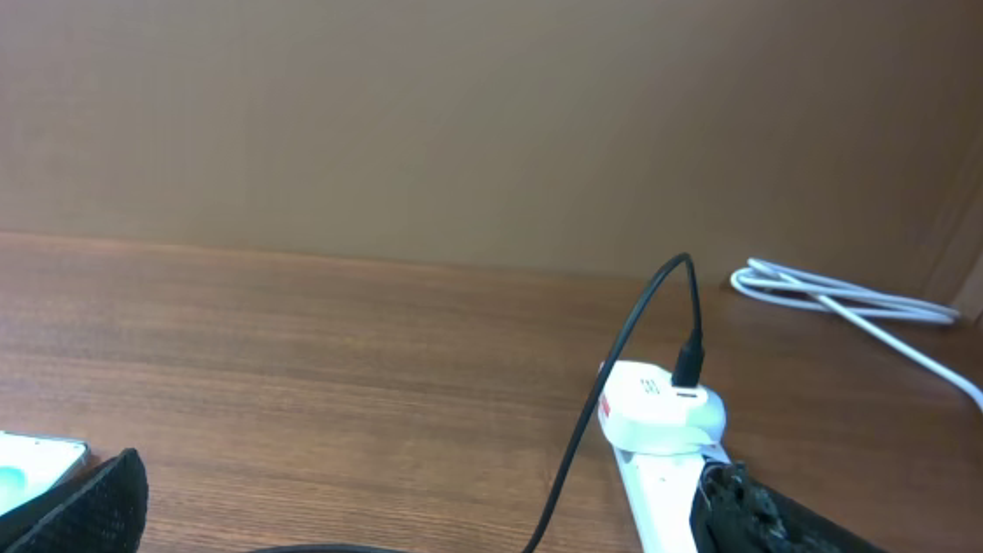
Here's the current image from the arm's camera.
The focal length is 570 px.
Is the small rectangular smartphone @ (x=16, y=464) beyond where the jaws end up after a 5 inches advance along their pointing direction?
yes
Test item: indicate whether the small rectangular smartphone @ (x=16, y=464) is located left or right of the gripper.
left
